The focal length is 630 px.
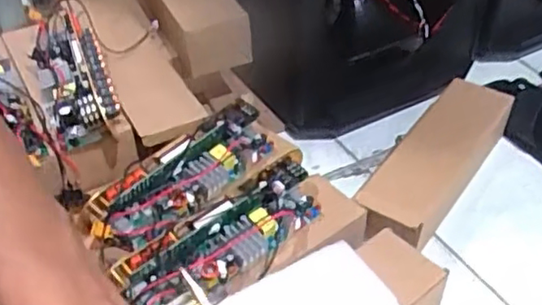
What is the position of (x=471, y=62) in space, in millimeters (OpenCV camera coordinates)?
(329, -147, 1040)

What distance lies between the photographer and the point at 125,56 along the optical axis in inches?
33.82

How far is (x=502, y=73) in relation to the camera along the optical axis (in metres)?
1.086

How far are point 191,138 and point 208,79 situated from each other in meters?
0.161

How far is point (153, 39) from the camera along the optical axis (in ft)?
3.055

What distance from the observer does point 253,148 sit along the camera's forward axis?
0.812 metres

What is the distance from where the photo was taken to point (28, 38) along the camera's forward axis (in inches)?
35.21

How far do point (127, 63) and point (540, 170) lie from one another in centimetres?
60.1

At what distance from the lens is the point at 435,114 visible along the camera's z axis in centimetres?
90.1

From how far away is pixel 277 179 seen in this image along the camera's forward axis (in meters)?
0.714

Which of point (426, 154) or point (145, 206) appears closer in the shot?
point (145, 206)

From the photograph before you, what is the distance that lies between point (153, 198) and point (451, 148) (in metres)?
0.391

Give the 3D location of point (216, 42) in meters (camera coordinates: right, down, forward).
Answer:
(-0.074, -0.147, 0.849)

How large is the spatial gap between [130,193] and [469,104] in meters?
0.489

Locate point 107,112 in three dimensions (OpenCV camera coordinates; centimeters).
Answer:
(-19.3, -4.6, 73.8)

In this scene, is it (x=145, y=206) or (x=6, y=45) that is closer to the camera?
(x=145, y=206)

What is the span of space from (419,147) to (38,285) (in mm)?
671

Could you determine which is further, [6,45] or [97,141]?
[6,45]

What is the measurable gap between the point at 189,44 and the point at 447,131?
367 mm

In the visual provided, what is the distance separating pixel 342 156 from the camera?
0.933 meters

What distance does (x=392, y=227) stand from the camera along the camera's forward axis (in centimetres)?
74.4
